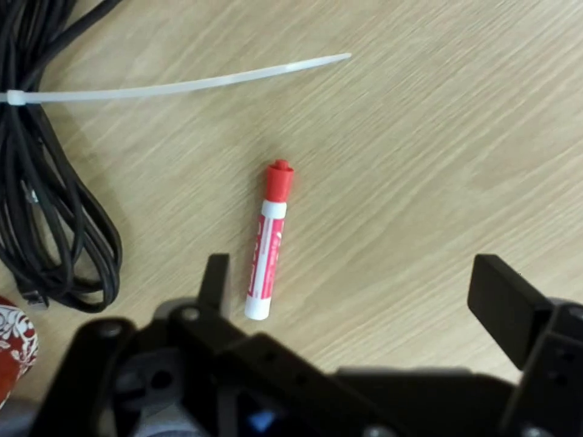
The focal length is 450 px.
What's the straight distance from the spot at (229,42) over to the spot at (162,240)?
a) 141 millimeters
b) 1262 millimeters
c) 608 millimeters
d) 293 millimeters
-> a) 141 millimeters
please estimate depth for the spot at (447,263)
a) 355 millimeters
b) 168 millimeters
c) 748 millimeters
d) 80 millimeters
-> a) 355 millimeters
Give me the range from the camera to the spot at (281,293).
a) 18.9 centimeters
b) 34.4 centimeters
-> b) 34.4 centimeters
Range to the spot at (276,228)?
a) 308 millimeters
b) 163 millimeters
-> a) 308 millimeters
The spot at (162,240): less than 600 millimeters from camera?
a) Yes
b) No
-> a) Yes
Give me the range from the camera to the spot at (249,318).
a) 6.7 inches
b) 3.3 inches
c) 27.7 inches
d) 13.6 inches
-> d) 13.6 inches
